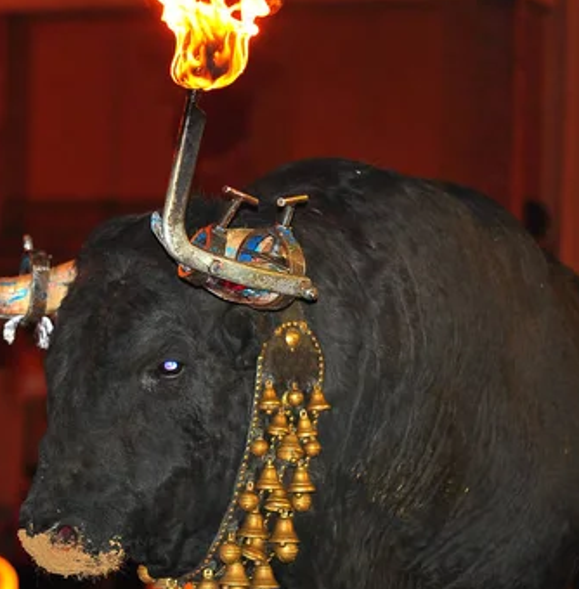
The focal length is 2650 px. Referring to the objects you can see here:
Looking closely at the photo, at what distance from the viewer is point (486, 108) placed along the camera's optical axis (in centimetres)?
2455

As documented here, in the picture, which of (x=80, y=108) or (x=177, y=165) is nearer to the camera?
(x=177, y=165)

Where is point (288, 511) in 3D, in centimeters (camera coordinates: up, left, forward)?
(-59, 0, 724)

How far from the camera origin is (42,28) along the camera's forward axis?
86.2 feet

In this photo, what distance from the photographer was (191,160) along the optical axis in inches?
274

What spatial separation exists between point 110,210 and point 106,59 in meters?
1.51

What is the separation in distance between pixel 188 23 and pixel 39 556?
1.57 meters

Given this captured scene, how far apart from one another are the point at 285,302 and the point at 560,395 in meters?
1.18

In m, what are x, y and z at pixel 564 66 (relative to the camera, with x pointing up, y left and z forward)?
(2.15, -2.59, 25.02)

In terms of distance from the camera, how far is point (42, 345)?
7.41m

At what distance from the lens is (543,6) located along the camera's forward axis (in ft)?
81.8

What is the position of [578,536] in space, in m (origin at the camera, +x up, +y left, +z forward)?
(-0.73, -0.87, 8.01)

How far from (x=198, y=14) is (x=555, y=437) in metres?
1.70

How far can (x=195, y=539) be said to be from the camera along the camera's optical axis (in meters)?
7.16

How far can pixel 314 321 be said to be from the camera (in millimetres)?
7379

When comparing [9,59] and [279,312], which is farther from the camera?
[9,59]

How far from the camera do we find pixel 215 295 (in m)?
7.18

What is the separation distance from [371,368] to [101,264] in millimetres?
828

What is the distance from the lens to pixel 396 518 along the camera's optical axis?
7560 mm

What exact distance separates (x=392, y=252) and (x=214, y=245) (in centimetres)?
66
